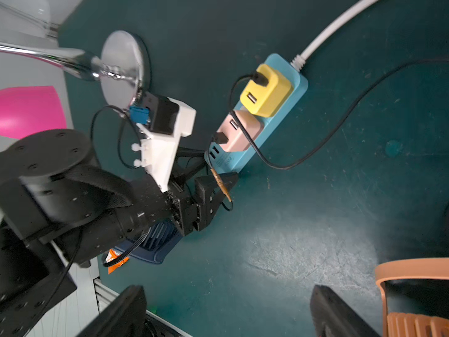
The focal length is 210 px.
Taking the top-left corner as the origin, which would have the maximum y pixel coordinate, the light-blue power strip or the yellow adapter?
=> the light-blue power strip
With y growing downward, would a filter keeping objects whose y is greater than the y of the light-blue power strip keep the yellow adapter?
=> no
Should someone push the yellow adapter rightward, as the camera sees it, to bring it within the gripper's reach?
=> no
